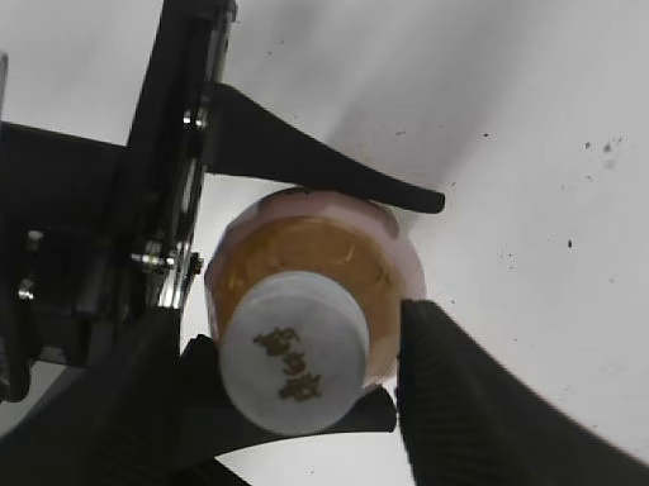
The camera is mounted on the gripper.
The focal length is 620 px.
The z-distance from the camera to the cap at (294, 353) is 0.11 metres.
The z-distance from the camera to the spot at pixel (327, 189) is 0.16 metres.
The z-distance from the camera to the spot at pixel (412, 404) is 0.11 metres.
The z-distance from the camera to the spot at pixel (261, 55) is 0.32 metres.
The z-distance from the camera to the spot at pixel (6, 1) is 0.32 metres.
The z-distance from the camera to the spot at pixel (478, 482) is 0.08 metres.
